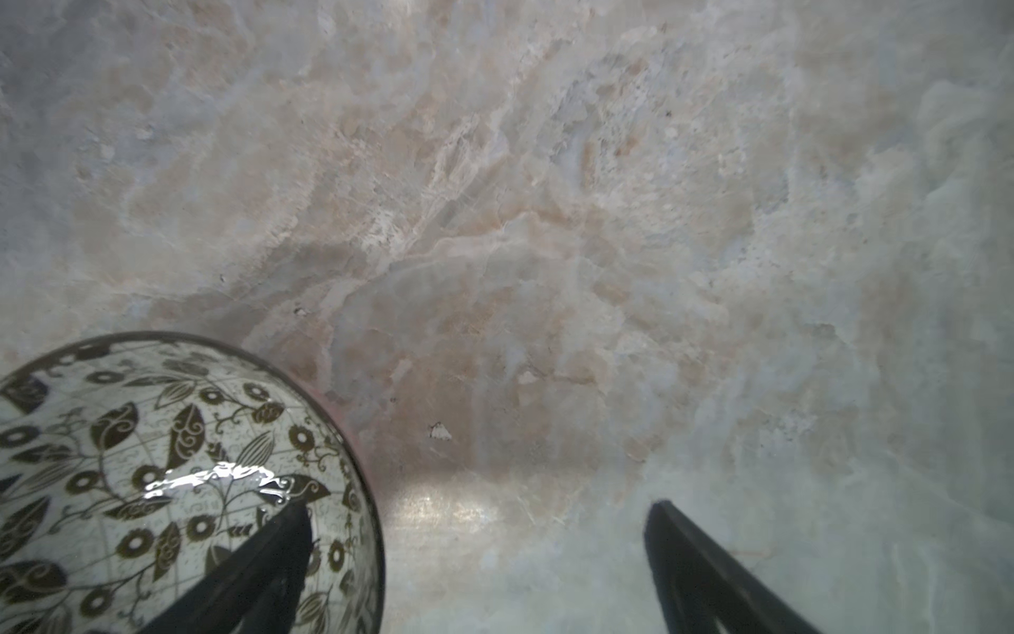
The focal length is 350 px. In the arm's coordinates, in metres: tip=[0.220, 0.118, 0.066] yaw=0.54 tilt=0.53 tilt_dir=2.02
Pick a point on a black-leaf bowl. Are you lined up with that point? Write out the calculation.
Black-leaf bowl: pixel (110, 428)
Where the gripper would land: (468, 451)
Offset right in the picture ≈ -0.122 m
Offset up in the picture ≈ 0.017 m
Picture right, in the arm's axes = (cos(yaw), sin(yaw)) = (cos(0.54), sin(0.54)) = (0.858, 0.514)
Picture up, in the arm's axes = (-sin(yaw), cos(yaw)) = (-0.514, 0.858)
Move = offset right · picture right + offset up · picture up = -0.122 · (0.858, 0.514) + 0.017 · (-0.514, 0.858) = (-0.113, -0.048) m
Goal = tip + move = (0.220, 0.118) + (-0.113, -0.048) = (0.107, 0.070) m
Length of the move = √((-0.113)² + (-0.048)²) = 0.123 m
Lined up (within 0.02 m)? 0.123 ≥ 0.02, so no
